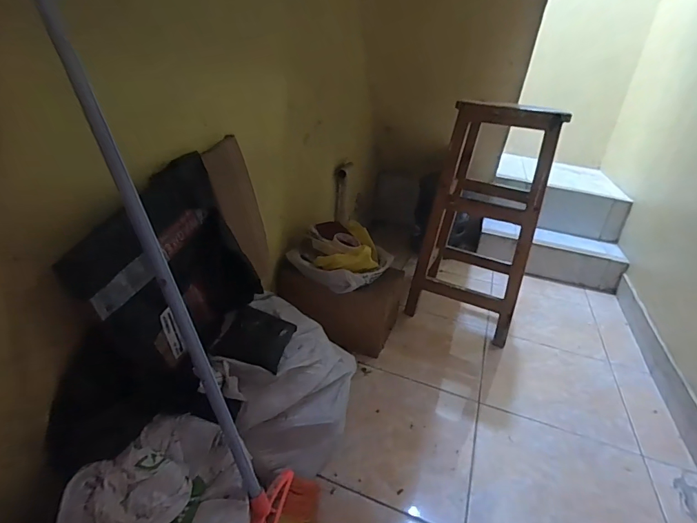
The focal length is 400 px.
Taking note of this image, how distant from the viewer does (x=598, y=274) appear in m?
1.849

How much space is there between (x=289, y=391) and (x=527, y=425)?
26.73 inches

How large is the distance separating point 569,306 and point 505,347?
507mm

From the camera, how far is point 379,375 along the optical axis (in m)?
1.209

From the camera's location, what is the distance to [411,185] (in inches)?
83.90

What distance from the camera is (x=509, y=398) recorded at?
1.151 m

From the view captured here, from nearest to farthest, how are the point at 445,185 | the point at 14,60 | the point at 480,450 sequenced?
the point at 14,60, the point at 480,450, the point at 445,185

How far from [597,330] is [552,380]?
45.9 cm

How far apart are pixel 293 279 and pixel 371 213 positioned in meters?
1.023

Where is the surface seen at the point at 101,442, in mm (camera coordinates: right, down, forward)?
(-450, 330, 727)

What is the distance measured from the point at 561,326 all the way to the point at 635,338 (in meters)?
0.246

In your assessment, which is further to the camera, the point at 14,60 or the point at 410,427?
the point at 410,427

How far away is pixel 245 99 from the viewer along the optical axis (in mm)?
975

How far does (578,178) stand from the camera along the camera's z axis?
244.0 centimetres

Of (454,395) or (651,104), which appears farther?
(651,104)

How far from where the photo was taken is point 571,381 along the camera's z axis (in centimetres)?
127.0

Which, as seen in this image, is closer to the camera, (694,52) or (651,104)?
(694,52)

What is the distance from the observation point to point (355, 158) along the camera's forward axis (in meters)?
2.015

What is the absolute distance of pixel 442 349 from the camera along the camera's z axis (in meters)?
1.560

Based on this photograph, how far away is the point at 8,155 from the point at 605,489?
1279 millimetres

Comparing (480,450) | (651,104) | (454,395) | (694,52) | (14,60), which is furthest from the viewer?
(651,104)

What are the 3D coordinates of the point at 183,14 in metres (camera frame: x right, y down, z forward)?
(-0.339, -0.509, 0.808)

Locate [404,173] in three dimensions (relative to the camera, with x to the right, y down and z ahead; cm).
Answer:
(29.5, -47.0, 212.6)
